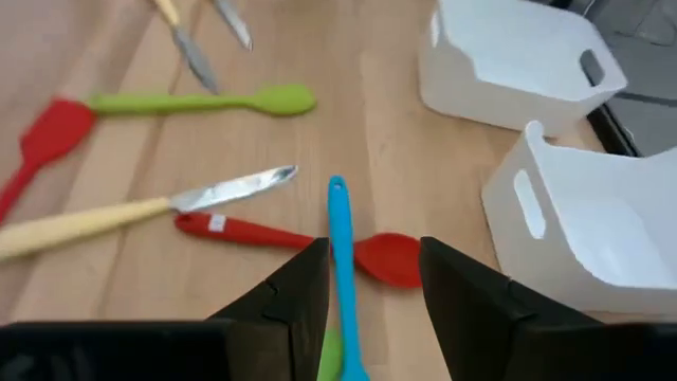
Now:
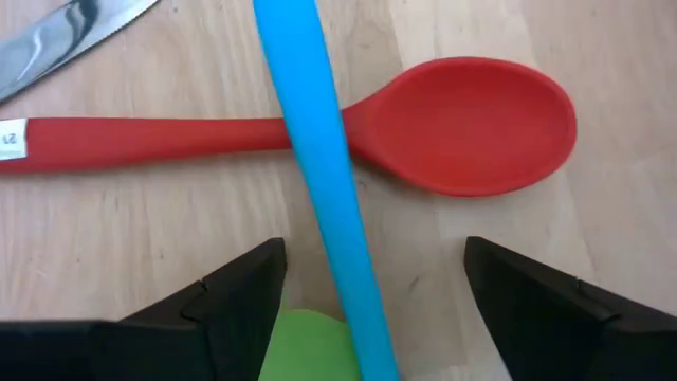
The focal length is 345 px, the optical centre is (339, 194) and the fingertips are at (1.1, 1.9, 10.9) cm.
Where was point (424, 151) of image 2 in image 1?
[382, 265]
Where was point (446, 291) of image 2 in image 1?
[383, 330]
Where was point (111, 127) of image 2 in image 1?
[260, 227]
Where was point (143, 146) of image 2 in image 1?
[271, 238]
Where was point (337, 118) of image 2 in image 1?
[352, 245]
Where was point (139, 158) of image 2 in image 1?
[267, 242]
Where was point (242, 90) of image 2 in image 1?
[309, 223]
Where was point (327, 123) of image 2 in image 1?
[348, 245]
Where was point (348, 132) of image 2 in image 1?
[354, 251]
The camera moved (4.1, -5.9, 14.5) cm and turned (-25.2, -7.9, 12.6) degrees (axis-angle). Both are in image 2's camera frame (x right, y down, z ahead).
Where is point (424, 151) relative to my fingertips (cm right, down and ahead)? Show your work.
In image 1: (382, 265)
Lens distortion: small
Without the rotation = (382, 265) rotated by (25.2, 7.9, -12.6) degrees = (431, 94)
Shift in y = 94 − 151 = -57 px
Pixels from centre = 94 − 194 = -100 px
Depth = (focal length × move down − pixels from centre × move ahead) ÷ shift = (345 × (-5.9) − (-100) × 14.5) ÷ (-57) = (-2035.5 − (-1450)) ÷ (-57) = -585.5 ÷ (-57) = 10.3 cm
Right of the camera = (x − centre x) × depth ÷ focal length = (424 − 339) × 10.3 ÷ 345 = 2.5 cm
Down from the camera = (y − centre y) × depth ÷ focal length = (151 − 194) × 10.3 ÷ 345 = -1.3 cm
From the fingertips = (right, down, depth) − fingertips = (2.5, -1.3, 10.3) − (1.1, 1.9, 10.9) = (1.4, -3.2, -0.6) cm
Between the fingers? no
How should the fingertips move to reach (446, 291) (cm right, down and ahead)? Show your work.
In image 1: (383, 330)
Lens distortion: small
Without the rotation = (383, 330) rotated by (25.2, 7.9, -12.6) degrees = (440, 157)
Shift in y = 157 − 291 = -134 px
Pixels from centre = 157 − 194 = -37 px
Depth = (focal length × move down − pixels from centre × move ahead) ÷ shift = (345 × (-5.9) − (-37) × 14.5) ÷ (-134) = (-2035.5 − (-536.5)) ÷ (-134) = -1499 ÷ (-134) = 11.2 cm
Right of the camera = (x − centre x) × depth ÷ focal length = (446 − 339) × 11.2 ÷ 345 = 3.5 cm
Down from the camera = (y − centre y) × depth ÷ focal length = (291 − 194) × 11.2 ÷ 345 = 3.1 cm
From the fingertips = (right, down, depth) − fingertips = (3.5, 3.1, 11.2) − (1.1, 1.9, 10.9) = (2.4, 1.2, 0.3) cm
Between the fingers? maybe
